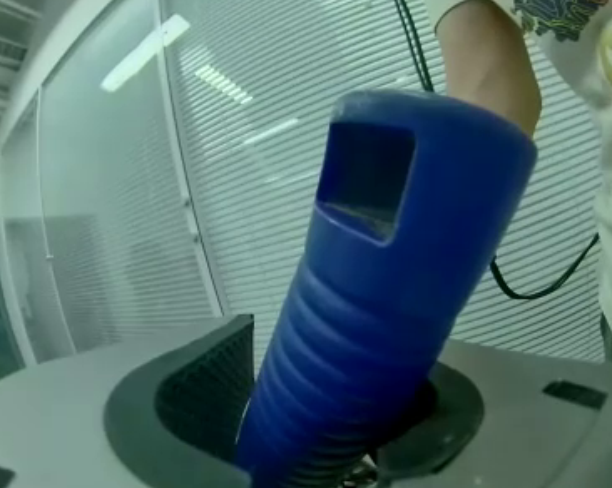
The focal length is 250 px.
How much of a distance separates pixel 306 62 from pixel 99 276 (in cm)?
122.1

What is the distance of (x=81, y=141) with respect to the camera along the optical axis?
34.78 inches

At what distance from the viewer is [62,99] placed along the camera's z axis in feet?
2.986

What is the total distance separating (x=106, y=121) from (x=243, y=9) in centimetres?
75.1

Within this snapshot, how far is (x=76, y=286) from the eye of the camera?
1.053m

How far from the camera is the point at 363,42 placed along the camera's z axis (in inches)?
20.88

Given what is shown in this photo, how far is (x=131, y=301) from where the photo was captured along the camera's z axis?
2.997ft

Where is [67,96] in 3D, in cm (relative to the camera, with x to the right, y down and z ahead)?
(-131.7, -75.1, 89.0)

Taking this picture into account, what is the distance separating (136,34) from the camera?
70.4 centimetres

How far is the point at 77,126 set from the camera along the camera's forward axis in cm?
88.3

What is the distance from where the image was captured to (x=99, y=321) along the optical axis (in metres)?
1.026

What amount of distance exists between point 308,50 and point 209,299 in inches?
31.94

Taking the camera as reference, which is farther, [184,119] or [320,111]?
[184,119]

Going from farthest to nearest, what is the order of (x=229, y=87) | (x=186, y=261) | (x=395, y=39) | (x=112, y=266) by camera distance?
(x=112, y=266), (x=186, y=261), (x=229, y=87), (x=395, y=39)

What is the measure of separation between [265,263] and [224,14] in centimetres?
84.1

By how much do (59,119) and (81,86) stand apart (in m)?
0.276

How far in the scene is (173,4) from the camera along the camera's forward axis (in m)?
0.641

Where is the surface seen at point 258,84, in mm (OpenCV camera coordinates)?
(-135, -458, 625)

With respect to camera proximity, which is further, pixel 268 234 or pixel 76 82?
pixel 76 82

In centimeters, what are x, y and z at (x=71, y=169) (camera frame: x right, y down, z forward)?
(-118.1, -32.1, 93.4)

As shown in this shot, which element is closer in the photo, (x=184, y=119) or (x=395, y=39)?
(x=395, y=39)

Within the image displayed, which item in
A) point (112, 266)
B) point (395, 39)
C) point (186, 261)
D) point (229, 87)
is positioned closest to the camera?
point (395, 39)

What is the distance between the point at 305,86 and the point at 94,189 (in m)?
1.006
